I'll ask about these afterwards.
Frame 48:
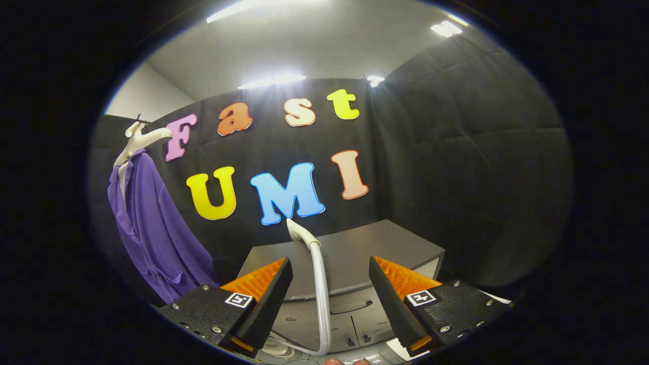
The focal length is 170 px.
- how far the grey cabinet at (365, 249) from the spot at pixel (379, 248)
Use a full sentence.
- Between the grey cabinet at (365, 249) and the spot at pixel (379, 248), the distance is 4.0 centimetres.
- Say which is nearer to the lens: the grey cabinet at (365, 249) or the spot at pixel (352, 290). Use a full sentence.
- In this photo, of the grey cabinet at (365, 249) and the spot at pixel (352, 290), the one closer to the camera is the spot at pixel (352, 290).
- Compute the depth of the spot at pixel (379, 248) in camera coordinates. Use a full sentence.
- Looking through the camera, the spot at pixel (379, 248) is about 42.2 centimetres away.
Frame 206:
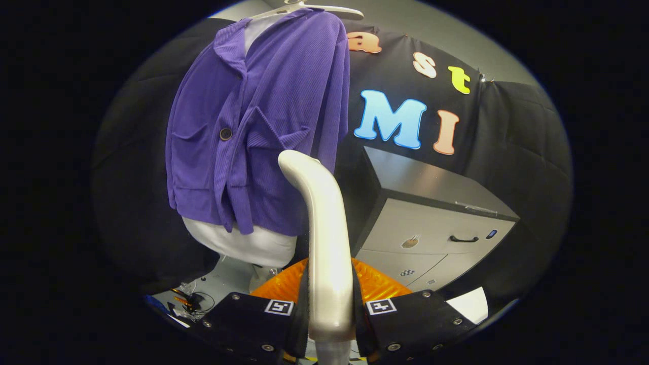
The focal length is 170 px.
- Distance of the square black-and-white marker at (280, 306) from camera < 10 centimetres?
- yes
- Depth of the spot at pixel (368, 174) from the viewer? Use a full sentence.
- The camera sees the spot at pixel (368, 174) at a depth of 34.9 centimetres.
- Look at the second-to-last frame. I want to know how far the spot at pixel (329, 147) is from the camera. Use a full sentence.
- The depth of the spot at pixel (329, 147) is 94.6 centimetres.
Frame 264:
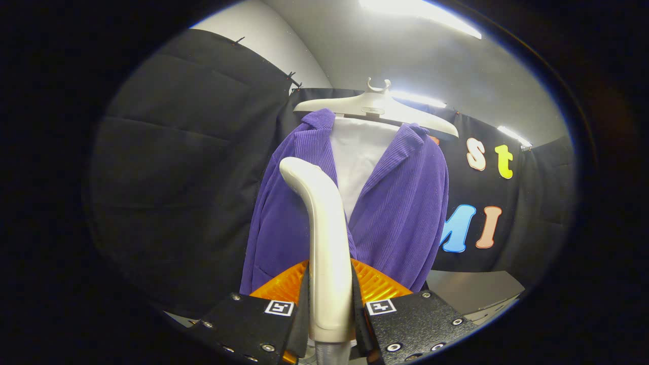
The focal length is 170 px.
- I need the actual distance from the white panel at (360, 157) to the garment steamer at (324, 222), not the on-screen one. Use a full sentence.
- The real-world distance between the white panel at (360, 157) and the garment steamer at (324, 222) is approximately 21.5 centimetres.
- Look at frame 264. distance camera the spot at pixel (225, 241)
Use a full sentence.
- Measured from the camera, the spot at pixel (225, 241) is 68.1 centimetres away.
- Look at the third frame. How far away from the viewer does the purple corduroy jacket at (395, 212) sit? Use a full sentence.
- The purple corduroy jacket at (395, 212) lies at roughly 25.1 centimetres from the camera.
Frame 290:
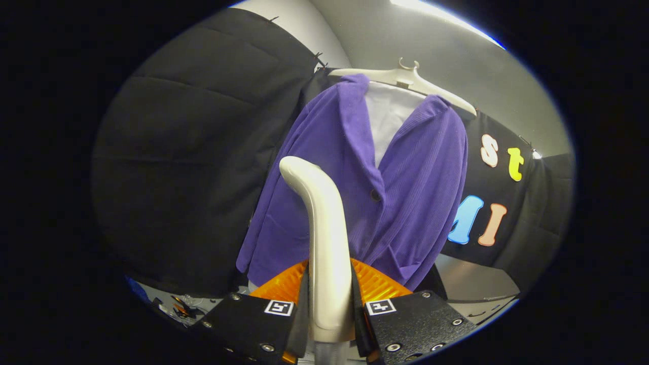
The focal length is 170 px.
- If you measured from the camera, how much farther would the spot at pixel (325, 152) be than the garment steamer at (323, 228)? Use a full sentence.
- The spot at pixel (325, 152) is farther from the camera than the garment steamer at (323, 228) by 16.3 centimetres.
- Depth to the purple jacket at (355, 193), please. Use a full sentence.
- The camera sees the purple jacket at (355, 193) at a depth of 26.8 centimetres.
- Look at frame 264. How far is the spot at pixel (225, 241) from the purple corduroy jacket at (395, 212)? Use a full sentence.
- A straight line from the spot at pixel (225, 241) to the purple corduroy jacket at (395, 212) would be 81.2 centimetres long.
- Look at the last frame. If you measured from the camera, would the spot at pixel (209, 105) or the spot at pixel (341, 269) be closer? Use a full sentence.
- Weighing the spot at pixel (209, 105) against the spot at pixel (341, 269) for camera distance, the nearer is the spot at pixel (341, 269).
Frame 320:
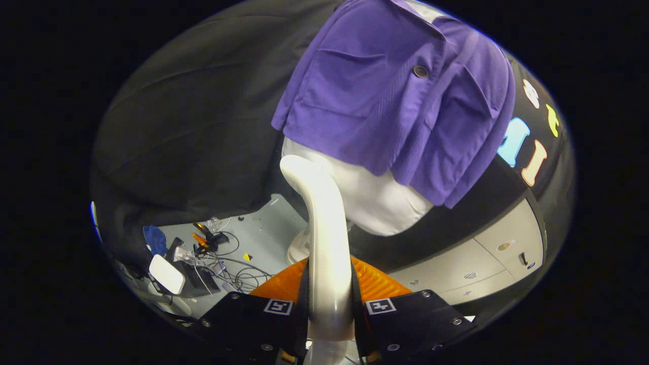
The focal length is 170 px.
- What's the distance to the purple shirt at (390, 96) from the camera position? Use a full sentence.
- The distance from the camera to the purple shirt at (390, 96) comes out to 18.9 centimetres.
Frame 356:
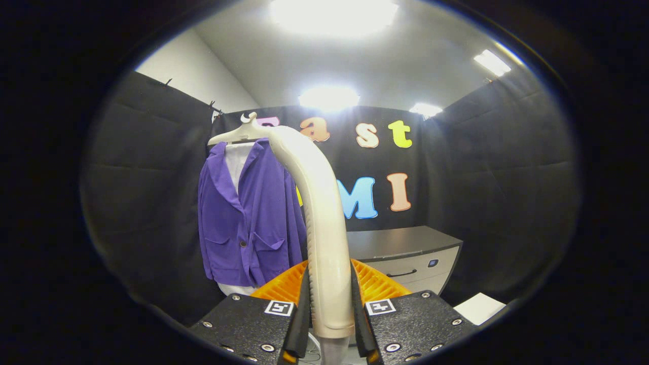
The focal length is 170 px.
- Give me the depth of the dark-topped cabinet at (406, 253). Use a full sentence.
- The distance from the camera to the dark-topped cabinet at (406, 253) is 46.9 centimetres.
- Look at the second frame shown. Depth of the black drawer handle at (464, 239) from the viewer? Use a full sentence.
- Measured from the camera, the black drawer handle at (464, 239) is 29.4 centimetres away.
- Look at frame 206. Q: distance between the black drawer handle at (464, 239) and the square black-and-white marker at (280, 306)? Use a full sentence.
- In the real scene, the black drawer handle at (464, 239) and the square black-and-white marker at (280, 306) are separated by 43.5 centimetres, point to point.
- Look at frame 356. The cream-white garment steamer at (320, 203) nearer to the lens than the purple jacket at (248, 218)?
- yes
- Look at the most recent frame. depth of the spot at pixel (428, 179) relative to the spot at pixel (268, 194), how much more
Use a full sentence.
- Along the viewing axis, the spot at pixel (428, 179) lies beyond the spot at pixel (268, 194) by 64.8 centimetres.
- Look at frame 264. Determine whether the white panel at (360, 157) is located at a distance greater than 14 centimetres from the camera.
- yes
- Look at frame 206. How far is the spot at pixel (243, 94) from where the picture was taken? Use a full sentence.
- The distance between the lens and the spot at pixel (243, 94) is 18.9 centimetres.
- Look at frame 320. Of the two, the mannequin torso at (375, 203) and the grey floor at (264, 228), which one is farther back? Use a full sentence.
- Of the mannequin torso at (375, 203) and the grey floor at (264, 228), the more remote from the camera is the grey floor.
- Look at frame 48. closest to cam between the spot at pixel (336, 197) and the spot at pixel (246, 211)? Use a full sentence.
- Looking at the spot at pixel (336, 197) and the spot at pixel (246, 211), the camera sits closer to the spot at pixel (246, 211).
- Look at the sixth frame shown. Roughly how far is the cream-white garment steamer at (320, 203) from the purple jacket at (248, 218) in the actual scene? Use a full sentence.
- The purple jacket at (248, 218) lies at a distance from the cream-white garment steamer at (320, 203) of about 44.5 centimetres.
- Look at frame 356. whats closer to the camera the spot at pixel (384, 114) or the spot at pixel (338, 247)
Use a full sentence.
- In the comparison between the spot at pixel (384, 114) and the spot at pixel (338, 247), the closer to the camera is the spot at pixel (338, 247).
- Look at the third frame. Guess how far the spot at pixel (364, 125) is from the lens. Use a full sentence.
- The depth of the spot at pixel (364, 125) is 30.8 centimetres.
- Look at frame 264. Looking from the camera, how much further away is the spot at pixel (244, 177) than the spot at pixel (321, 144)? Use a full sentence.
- How much farther the spot at pixel (244, 177) is than the spot at pixel (321, 144) from the camera: 52.2 centimetres.
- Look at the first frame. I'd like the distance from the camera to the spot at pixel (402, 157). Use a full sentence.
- The distance from the camera to the spot at pixel (402, 157) comes out to 88.1 centimetres.
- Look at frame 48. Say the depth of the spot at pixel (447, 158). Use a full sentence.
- The distance between the lens and the spot at pixel (447, 158) is 60.0 centimetres.
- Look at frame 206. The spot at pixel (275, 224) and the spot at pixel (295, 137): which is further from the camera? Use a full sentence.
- When the spot at pixel (275, 224) and the spot at pixel (295, 137) are compared by camera distance, the farther is the spot at pixel (275, 224).
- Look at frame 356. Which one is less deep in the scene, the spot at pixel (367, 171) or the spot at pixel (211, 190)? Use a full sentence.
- For the spot at pixel (367, 171) versus the spot at pixel (211, 190), closer to the camera is the spot at pixel (211, 190).
